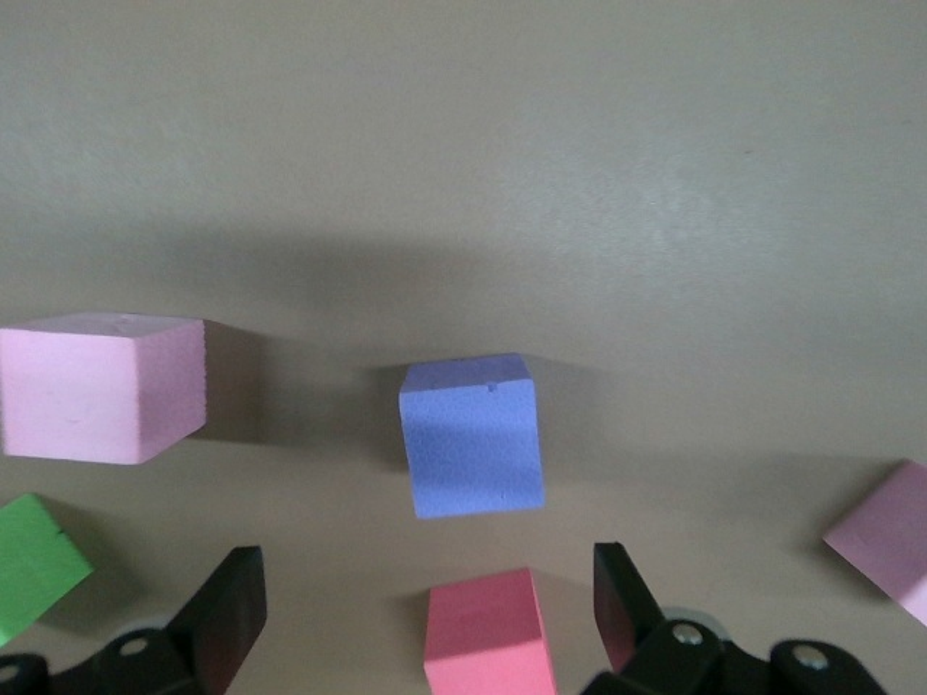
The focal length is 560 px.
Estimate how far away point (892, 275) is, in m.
0.28
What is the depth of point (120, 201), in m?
0.29
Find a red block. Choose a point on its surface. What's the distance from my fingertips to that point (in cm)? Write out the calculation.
Where the fingertips would meet: at (430, 553), depth ≈ 16.4 cm
Red block: at (490, 637), depth ≈ 27.5 cm
Ahead = object depth - fingertip depth = 27.5 - 16.4 = 11.1 cm
Right of the fingertips ≈ 2.2 cm
Down from the fingertips ≈ 8.2 cm
Distance = sqrt(ahead^2 + right^2 + down^2) = sqrt(11.1^2 + 2.2^2 + 8.2^2) = 14.0 cm
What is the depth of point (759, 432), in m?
0.30
